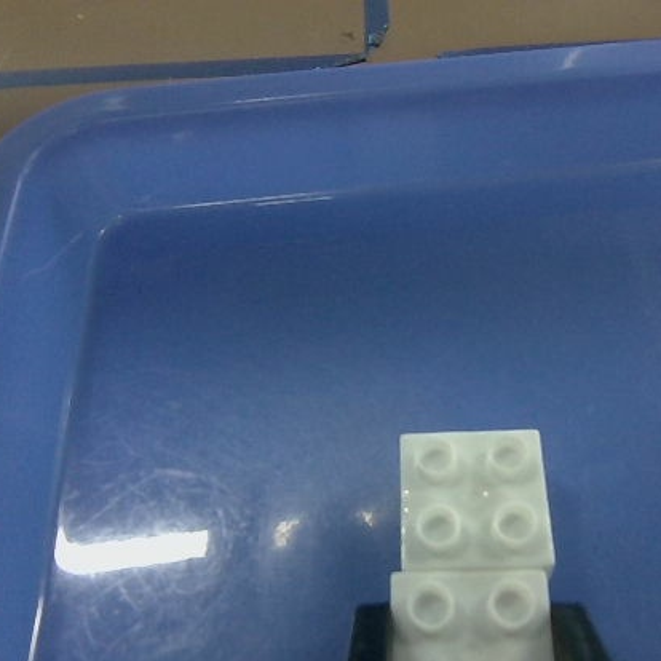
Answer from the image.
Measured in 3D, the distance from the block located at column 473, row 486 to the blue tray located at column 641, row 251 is 10 cm.
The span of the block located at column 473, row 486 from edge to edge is 3 cm.
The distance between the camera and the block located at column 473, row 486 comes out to 16 cm.
